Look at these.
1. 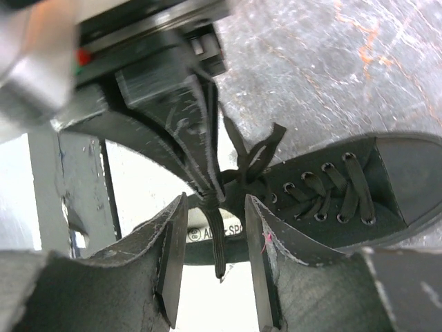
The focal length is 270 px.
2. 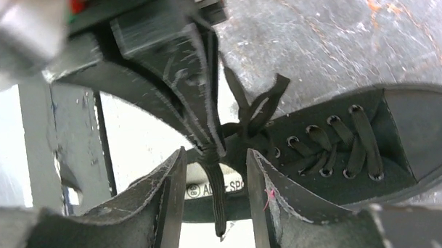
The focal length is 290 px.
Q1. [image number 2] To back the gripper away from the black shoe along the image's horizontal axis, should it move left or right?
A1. Left.

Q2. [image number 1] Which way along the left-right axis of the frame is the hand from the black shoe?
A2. Left.

